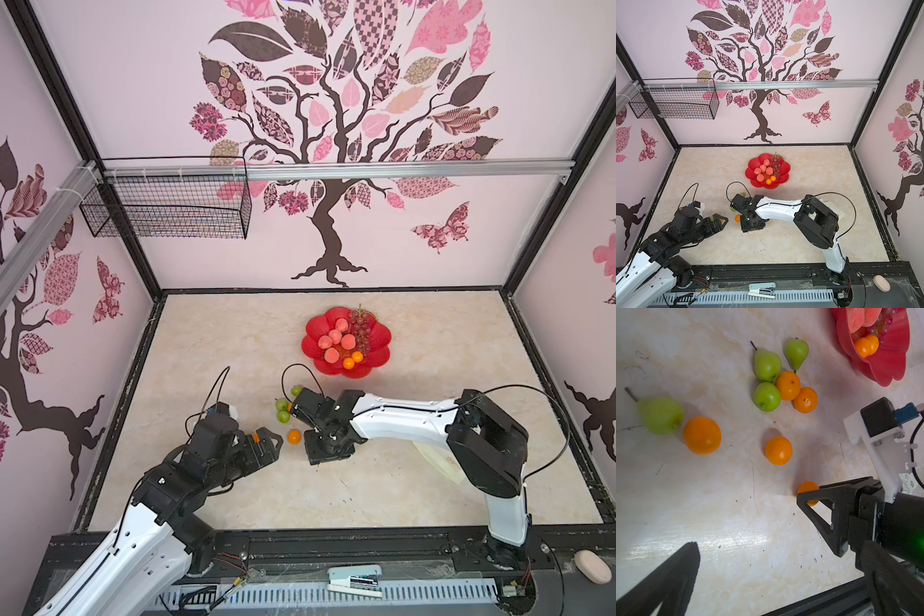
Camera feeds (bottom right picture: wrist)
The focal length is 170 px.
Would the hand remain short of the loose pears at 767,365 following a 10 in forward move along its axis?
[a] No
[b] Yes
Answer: a
